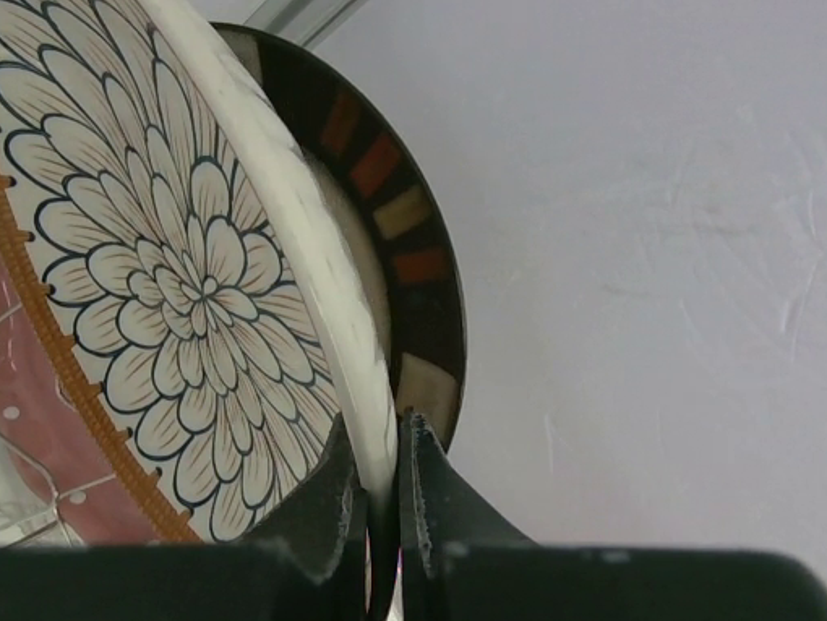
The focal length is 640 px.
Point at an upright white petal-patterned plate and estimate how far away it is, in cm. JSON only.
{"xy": [188, 286], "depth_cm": 20.2}
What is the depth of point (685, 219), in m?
0.32
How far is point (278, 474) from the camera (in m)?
0.20
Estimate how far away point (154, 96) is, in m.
0.17
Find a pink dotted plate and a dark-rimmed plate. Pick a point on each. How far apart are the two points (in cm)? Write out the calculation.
Pink dotted plate: at (26, 415), depth: about 30.8 cm
Dark-rimmed plate: at (406, 221), depth: about 21.5 cm
Gap in the image plane: about 20.0 cm
Depth gap = 30.8 - 21.5 = 9.3 cm
Total distance = sqrt(gap in the image plane^2 + depth gap^2) = sqrt(20.0^2 + 9.3^2) = 22.1 cm
